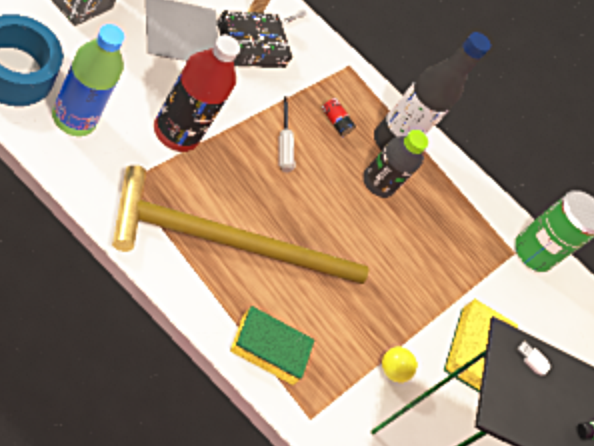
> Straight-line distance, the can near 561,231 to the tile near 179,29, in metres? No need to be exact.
0.6 m.
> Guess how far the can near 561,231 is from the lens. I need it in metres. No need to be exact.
1.4 m.
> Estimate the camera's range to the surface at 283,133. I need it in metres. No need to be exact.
1.4 m.
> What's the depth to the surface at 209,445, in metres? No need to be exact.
2.1 m.
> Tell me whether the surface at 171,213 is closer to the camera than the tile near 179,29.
Yes.
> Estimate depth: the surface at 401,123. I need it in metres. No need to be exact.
1.4 m.
